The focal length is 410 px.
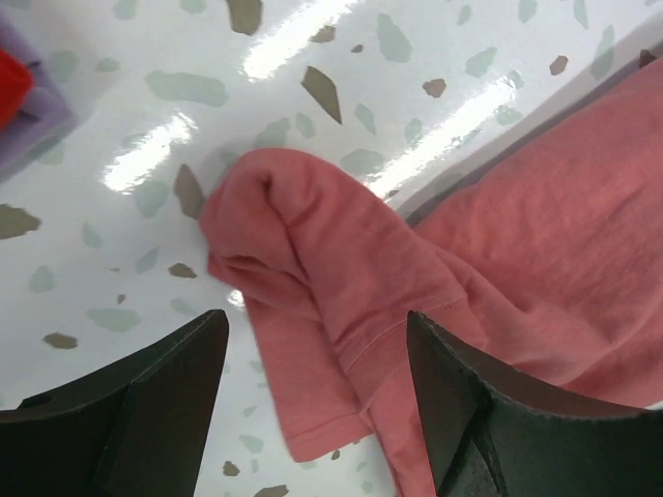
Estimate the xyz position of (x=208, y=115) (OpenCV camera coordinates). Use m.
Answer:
(-0.055, -0.058, 0.170)

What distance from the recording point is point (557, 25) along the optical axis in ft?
0.62

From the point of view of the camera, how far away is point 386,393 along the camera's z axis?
20.3 centimetres

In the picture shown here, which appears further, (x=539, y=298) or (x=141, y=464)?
(x=539, y=298)

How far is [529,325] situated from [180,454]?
15.1 centimetres

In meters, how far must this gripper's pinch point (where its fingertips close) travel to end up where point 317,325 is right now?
0.07

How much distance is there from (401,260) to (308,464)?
0.15 metres

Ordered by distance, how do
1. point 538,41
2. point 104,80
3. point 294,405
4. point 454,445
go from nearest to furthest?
point 454,445 < point 104,80 < point 538,41 < point 294,405

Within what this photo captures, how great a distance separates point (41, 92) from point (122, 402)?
0.12m

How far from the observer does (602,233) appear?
7.51 inches

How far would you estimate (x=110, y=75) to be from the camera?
0.16 metres

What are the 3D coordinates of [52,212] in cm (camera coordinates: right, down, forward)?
(-12.1, -1.6, 16.9)

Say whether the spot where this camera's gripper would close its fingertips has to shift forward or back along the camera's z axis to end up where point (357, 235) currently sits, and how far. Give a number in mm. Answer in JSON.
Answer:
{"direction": "forward", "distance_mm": 23}

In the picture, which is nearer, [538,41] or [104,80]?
[104,80]

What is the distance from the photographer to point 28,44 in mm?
149

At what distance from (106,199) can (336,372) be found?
0.471 ft

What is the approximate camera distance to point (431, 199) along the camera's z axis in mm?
205

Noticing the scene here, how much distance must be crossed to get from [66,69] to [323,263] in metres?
0.12

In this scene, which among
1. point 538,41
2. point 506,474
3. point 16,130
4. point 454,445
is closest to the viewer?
point 506,474

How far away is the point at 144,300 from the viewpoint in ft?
0.62

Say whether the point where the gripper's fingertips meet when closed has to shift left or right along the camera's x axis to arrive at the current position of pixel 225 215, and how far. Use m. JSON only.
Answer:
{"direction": "left", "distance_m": 0.037}

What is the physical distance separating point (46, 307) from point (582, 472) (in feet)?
0.68

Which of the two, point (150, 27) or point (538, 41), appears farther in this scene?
point (538, 41)

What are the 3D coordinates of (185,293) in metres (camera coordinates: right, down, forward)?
(-0.073, 0.020, 0.193)

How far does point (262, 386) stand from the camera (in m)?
0.22

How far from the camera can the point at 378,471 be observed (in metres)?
0.26

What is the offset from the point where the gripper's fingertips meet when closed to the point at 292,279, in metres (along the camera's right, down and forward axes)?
(-0.013, -0.012, 0.039)
